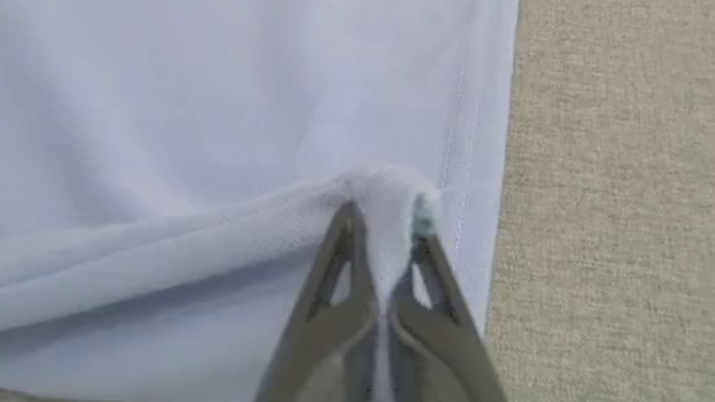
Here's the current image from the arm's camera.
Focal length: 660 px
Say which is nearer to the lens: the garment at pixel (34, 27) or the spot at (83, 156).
the spot at (83, 156)
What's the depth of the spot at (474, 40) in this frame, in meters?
0.220 m
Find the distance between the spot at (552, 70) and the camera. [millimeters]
215 mm
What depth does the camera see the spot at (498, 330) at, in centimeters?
16.7 cm
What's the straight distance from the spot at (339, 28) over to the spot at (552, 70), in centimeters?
7.3 cm
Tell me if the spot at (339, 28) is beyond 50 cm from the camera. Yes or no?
no
